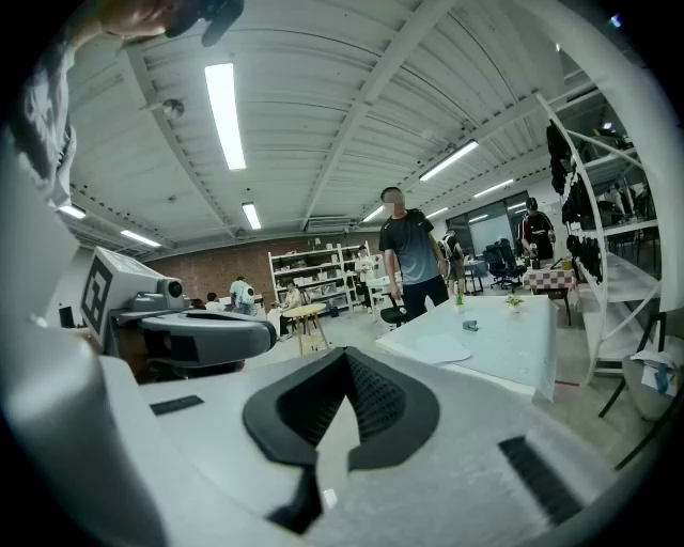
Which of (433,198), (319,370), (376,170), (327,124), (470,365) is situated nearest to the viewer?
(319,370)

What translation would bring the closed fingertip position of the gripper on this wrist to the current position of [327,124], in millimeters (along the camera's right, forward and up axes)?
(-194, 1559, 1897)

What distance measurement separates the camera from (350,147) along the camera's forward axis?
2.193 metres

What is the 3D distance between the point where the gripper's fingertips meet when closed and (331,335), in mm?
3042

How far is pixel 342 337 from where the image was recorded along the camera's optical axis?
276.0cm

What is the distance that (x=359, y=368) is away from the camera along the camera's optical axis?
0.277ft

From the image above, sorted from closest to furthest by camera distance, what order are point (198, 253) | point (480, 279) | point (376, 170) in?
1. point (376, 170)
2. point (480, 279)
3. point (198, 253)

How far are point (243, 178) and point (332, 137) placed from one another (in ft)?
5.406

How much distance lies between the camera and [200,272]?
3804 mm

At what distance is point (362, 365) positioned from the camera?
8.2cm

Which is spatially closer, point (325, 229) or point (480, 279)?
point (480, 279)

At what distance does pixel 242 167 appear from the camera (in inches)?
59.72

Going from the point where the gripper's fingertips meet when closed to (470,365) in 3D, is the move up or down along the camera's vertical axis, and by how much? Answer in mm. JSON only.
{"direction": "down", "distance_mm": 242}

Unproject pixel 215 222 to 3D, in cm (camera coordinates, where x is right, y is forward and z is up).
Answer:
(-318.6, 331.2, 110.6)

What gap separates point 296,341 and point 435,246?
2786 mm

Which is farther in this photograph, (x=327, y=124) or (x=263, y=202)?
(x=263, y=202)

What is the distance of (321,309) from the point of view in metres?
2.030

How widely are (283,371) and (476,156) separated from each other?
434.2 cm

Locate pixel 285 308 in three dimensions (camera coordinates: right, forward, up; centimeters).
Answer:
(-123.4, 329.4, -88.9)

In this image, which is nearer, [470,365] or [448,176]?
[470,365]

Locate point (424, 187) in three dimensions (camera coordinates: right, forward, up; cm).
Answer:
(220.1, 379.9, 214.7)

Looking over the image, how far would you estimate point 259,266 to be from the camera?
436.9 centimetres

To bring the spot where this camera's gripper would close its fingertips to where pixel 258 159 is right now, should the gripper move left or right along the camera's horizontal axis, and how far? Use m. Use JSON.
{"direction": "left", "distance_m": 1.275}

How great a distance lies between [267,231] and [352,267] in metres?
2.844

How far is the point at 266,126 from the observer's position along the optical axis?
1485 millimetres

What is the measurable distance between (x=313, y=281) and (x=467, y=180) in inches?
203.82

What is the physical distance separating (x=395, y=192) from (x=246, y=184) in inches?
102.74
